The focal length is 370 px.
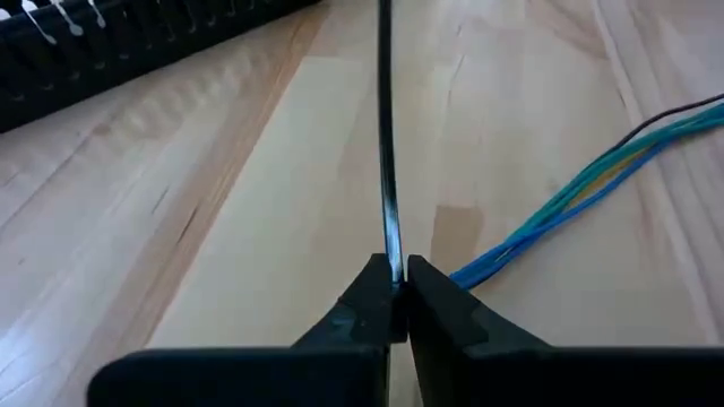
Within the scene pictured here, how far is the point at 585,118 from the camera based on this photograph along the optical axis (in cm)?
18.8

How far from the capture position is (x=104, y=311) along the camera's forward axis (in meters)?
0.136

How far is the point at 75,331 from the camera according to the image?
131 millimetres

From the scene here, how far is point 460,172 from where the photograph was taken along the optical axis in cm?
16.9

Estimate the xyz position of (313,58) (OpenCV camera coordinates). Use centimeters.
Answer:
(-3.2, -9.3, 23.0)

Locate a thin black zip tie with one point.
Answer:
[385, 148]

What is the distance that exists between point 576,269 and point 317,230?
10.3cm

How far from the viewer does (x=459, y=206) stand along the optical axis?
6.23 inches

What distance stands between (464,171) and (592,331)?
0.081 meters

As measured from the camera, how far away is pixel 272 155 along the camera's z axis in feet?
0.591

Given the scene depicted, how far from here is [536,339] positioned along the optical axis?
0.060 metres

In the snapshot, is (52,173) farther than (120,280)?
Yes

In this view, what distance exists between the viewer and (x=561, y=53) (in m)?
0.223

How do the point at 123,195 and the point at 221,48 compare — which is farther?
the point at 221,48

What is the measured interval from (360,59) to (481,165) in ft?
0.354

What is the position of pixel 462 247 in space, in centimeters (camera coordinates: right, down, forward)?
(3.9, 1.6, 14.6)

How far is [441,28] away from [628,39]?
117 mm

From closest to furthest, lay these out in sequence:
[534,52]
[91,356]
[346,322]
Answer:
1. [346,322]
2. [91,356]
3. [534,52]
